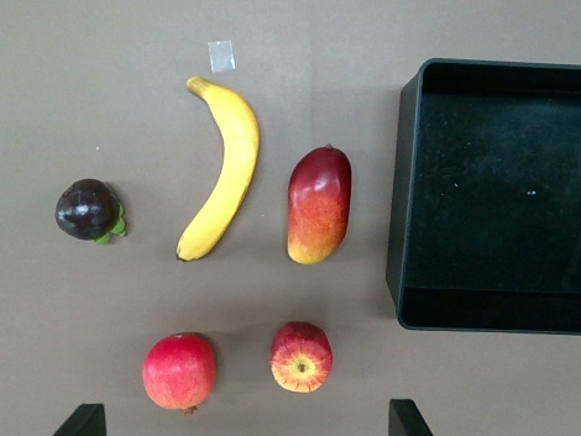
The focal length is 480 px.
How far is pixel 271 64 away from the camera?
1.628ft

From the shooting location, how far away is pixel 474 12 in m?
0.492

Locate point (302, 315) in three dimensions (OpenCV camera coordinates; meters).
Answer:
(0.013, 0.111, 0.542)

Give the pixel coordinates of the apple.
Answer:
[302, 357]

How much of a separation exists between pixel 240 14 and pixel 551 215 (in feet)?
1.298

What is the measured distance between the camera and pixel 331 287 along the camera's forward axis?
537 millimetres

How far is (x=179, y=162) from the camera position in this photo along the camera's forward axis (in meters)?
0.511

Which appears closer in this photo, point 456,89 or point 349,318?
point 456,89

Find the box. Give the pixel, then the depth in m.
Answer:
(404, 189), 0.443 m

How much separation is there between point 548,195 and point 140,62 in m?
0.456

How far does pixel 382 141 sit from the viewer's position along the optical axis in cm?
51.2

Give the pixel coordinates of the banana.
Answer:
(225,168)

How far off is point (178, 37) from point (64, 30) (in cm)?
11.6

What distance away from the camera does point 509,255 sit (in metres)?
0.534

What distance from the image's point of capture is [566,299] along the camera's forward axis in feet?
1.730

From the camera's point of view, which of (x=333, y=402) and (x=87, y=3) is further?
(x=333, y=402)

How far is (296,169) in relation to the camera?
48.3cm

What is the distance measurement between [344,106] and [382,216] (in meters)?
0.125

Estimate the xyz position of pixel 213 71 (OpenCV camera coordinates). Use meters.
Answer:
(-0.080, -0.151, 0.496)
